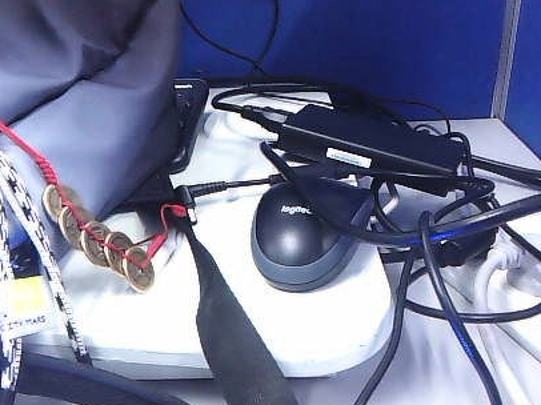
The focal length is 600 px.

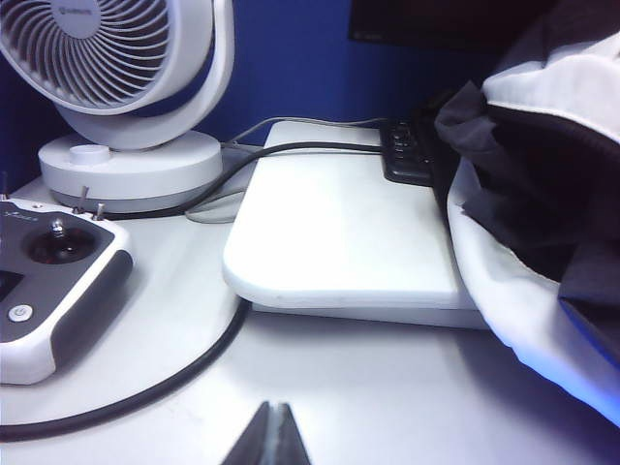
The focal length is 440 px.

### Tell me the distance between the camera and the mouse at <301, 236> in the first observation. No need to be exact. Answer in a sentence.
In camera coordinates, the mouse at <301, 236> in the first observation has a depth of 32 cm.

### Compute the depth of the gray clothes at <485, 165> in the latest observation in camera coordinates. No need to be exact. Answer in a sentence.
Looking through the camera, the gray clothes at <485, 165> in the latest observation is about 31 cm away.

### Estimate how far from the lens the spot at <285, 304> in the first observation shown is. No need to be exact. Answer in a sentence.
The camera is separated from the spot at <285, 304> in the first observation shown by 31 cm.

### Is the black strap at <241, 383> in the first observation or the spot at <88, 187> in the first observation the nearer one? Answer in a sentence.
Of the spot at <88, 187> in the first observation and the black strap at <241, 383> in the first observation, the one nearer the lens is the black strap at <241, 383> in the first observation.

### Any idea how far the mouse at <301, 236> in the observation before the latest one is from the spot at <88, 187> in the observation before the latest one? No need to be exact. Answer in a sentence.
The direct distance between the mouse at <301, 236> in the observation before the latest one and the spot at <88, 187> in the observation before the latest one works out to 11 cm.

